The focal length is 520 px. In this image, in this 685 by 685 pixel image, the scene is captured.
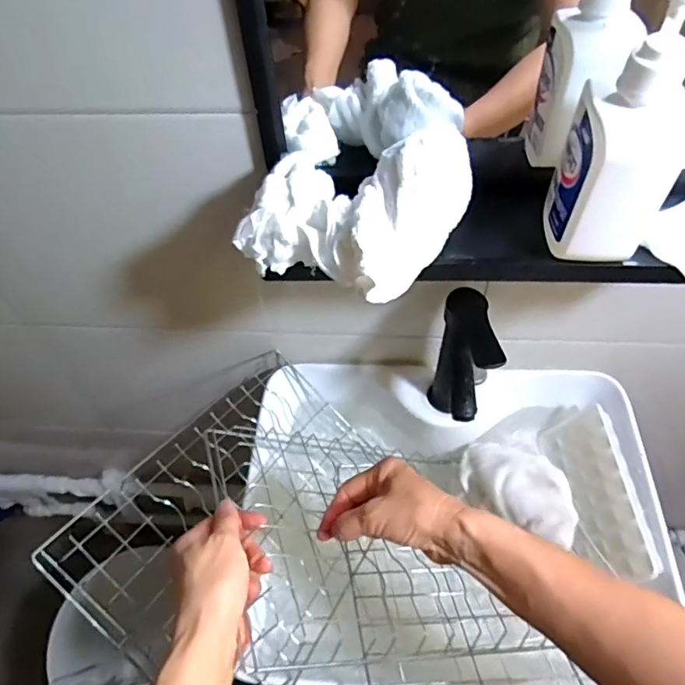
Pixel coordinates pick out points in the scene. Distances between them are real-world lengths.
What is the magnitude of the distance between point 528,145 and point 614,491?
0.40 meters

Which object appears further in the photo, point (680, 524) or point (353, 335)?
point (680, 524)

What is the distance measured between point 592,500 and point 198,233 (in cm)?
56.7

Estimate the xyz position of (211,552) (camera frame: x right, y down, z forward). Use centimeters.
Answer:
(-9.8, 15.7, 39.2)

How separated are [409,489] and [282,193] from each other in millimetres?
261

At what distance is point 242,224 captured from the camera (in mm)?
421

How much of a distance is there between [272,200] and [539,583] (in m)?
0.34

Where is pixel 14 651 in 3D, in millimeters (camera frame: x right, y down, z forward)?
(-764, 720, 1220)

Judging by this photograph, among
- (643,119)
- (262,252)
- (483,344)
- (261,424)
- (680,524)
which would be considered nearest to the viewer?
(643,119)

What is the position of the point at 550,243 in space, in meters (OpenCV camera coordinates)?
(0.169, -0.081, 0.426)

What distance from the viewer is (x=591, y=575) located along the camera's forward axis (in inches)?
13.68

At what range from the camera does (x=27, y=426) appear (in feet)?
3.60

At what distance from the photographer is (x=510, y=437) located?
728 mm

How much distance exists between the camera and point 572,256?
1.342 feet

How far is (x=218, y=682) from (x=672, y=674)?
274 millimetres

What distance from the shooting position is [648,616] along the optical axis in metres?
0.32

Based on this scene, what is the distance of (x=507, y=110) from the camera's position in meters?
0.68

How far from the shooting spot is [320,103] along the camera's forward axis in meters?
0.52

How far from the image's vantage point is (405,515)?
409mm

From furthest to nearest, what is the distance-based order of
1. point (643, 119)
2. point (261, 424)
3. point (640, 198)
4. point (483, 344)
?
point (261, 424) > point (483, 344) > point (640, 198) > point (643, 119)

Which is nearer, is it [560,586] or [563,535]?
[560,586]

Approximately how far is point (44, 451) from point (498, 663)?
3.414 ft
